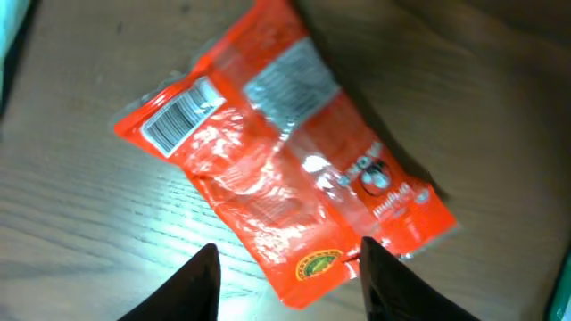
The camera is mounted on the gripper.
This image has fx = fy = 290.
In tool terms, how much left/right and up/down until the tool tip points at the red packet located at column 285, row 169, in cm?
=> 0.1 cm right, 0.5 cm up
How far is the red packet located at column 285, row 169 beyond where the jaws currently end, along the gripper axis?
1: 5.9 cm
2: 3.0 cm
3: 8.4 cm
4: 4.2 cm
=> 1
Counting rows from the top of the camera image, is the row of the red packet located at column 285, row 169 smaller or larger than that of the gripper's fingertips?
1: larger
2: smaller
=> 2
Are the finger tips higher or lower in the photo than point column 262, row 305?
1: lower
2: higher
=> 2
